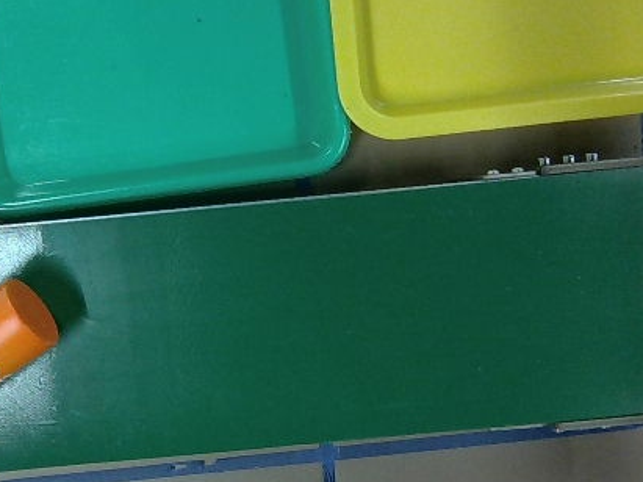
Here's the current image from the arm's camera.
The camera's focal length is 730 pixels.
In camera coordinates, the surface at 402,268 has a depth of 0.43m.
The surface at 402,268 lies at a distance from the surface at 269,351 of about 0.09m.
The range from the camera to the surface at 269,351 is 0.43m.
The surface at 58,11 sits 0.47m from the camera.
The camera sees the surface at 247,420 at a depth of 0.43m.
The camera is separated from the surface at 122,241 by 0.42m.
